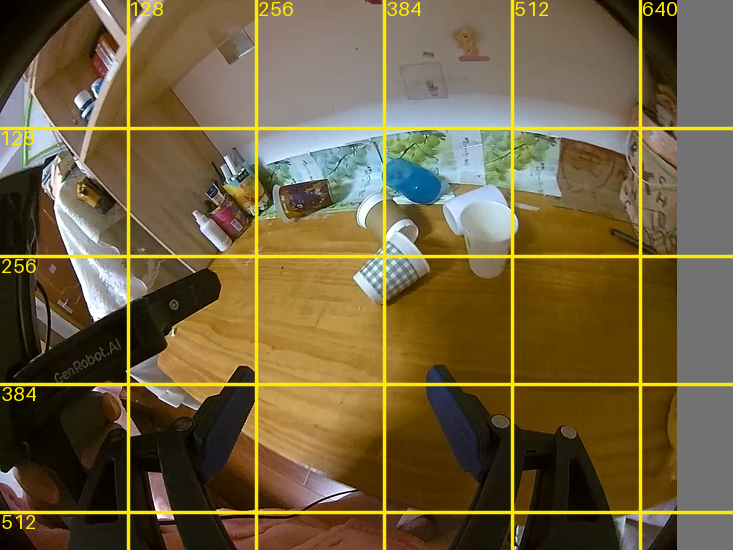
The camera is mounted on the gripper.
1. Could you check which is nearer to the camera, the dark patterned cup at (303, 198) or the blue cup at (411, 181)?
the blue cup
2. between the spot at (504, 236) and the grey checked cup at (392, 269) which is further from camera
the grey checked cup at (392, 269)
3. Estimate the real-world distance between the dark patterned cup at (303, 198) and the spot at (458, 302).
37 centimetres
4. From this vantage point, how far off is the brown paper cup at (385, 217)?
37 centimetres
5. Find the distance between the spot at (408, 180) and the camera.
41 centimetres
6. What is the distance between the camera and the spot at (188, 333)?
51 centimetres
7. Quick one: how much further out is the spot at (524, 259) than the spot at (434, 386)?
20 centimetres
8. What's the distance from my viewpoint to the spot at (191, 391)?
42 centimetres
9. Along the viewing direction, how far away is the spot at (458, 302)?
32 centimetres
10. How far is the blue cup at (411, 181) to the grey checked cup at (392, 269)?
20 centimetres
